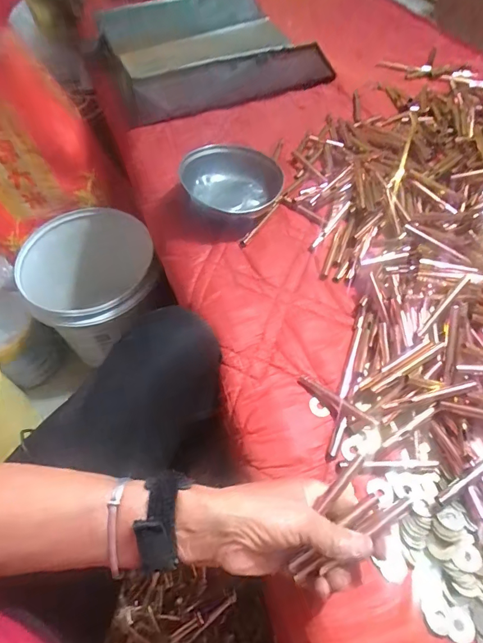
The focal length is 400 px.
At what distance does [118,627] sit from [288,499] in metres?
0.50

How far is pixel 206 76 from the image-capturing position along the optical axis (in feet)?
2.10

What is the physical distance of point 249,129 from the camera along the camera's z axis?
0.72m

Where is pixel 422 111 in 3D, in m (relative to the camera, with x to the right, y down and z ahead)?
(0.312, -0.362, 0.675)

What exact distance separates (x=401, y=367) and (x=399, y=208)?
0.25 meters

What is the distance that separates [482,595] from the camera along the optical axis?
0.33 meters

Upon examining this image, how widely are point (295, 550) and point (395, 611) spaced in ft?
0.33

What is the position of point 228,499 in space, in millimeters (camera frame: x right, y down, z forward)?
(-10, 130, 294)

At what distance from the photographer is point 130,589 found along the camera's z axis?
64.3 centimetres

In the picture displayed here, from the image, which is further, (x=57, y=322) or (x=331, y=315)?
(x=57, y=322)

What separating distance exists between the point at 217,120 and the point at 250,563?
0.66 metres

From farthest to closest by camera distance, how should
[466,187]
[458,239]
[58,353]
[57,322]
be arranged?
[58,353] → [57,322] → [466,187] → [458,239]

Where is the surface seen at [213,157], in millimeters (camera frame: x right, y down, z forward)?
(-41, -242, 576)

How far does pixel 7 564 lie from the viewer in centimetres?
29.2

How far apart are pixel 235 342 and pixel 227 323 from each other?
26 millimetres

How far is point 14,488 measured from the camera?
0.30 meters

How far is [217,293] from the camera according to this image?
1.593 ft

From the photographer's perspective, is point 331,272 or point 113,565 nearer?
point 113,565

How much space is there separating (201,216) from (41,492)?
0.40m

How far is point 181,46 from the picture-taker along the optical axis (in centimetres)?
85.2

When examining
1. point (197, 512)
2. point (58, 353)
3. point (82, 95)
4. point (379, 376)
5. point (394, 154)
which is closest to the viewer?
point (197, 512)

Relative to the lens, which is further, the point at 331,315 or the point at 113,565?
the point at 331,315

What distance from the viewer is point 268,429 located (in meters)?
0.40
